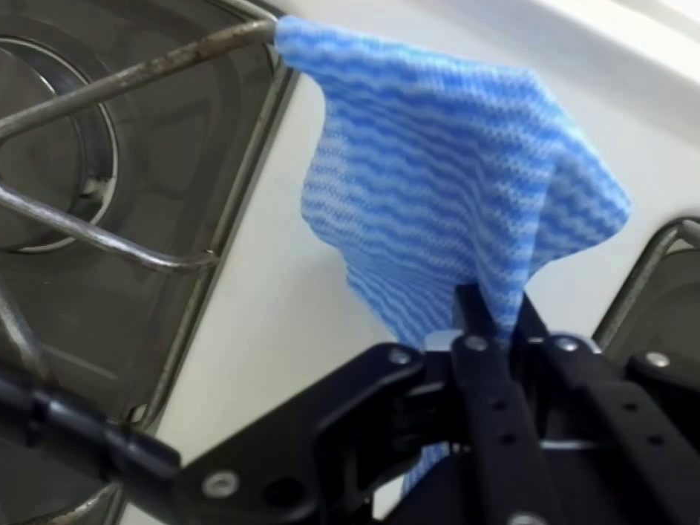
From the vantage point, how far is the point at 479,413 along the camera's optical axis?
3.65 inches

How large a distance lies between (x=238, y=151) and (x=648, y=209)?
0.18 metres

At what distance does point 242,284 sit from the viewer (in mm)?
257

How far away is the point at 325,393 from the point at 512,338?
0.186 ft

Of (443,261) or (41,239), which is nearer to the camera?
(443,261)

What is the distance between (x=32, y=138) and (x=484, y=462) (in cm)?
24.2

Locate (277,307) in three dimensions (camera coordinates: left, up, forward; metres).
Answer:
(0.033, -0.021, 0.257)

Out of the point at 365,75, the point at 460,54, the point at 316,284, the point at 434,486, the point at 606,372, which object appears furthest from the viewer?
the point at 316,284

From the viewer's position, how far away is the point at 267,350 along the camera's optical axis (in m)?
0.26

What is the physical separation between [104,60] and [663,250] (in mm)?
264

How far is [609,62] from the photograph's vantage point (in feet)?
0.71

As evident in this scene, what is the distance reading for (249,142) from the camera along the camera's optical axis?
0.25 metres

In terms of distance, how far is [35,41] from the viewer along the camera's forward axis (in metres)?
0.25

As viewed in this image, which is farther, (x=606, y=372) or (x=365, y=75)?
(x=365, y=75)

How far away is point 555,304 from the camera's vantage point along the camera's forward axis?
0.24 metres

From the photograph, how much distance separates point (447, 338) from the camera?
0.462ft

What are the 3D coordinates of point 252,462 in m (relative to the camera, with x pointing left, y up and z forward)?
(0.016, -0.032, 0.089)

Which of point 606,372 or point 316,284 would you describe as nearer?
point 606,372

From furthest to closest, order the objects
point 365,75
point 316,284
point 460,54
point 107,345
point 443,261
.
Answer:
point 107,345, point 316,284, point 460,54, point 443,261, point 365,75

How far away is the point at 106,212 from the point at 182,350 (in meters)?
0.07

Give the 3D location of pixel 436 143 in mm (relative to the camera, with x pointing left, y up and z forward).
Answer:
(-24, 32, 146)

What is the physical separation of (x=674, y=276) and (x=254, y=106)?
20.8 centimetres

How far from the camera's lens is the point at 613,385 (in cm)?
10.0
